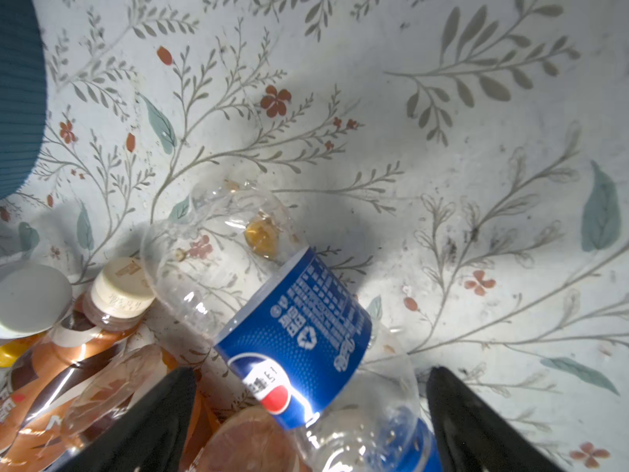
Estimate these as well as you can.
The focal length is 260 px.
Question: If x runs from the photo's left edge rightward, is the blue-labelled bottle seen at (237, 274)'s x minus the brown-labelled bottle seen at (14, 438)'s x positive?
[a] yes
[b] no
Answer: a

Question: If this photo were rotated 180 degrees, which side would the brown-labelled bottle seen at (14, 438) be on, left or right?
[a] left
[b] right
Answer: b

Question: Measuring distance in pixels from the image's bottom edge, which of the blue-labelled bottle seen at (237, 274) or the brown-labelled bottle seen at (14, 438) is farther?
[a] the brown-labelled bottle
[b] the blue-labelled bottle
Answer: b

Question: If the gripper moved sideways into the blue-labelled bottle seen at (237, 274), which side of the gripper, left or right, would lead into the contact, as the camera sees it?
[a] right
[b] left
Answer: b

